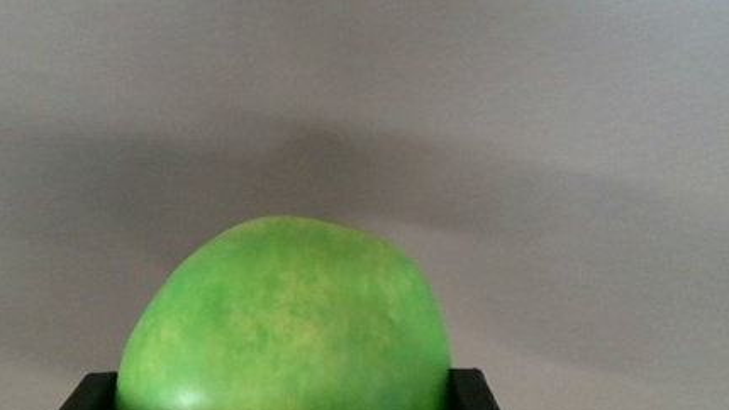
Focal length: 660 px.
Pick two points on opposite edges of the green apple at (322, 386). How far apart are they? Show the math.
Physical size: about 6.9 cm
Endpoints: (117, 386), (446, 386)
Apparent size = 446 - 117 = 329 px
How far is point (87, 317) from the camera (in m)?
0.314
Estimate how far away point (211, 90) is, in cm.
25.4
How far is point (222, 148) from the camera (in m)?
0.263
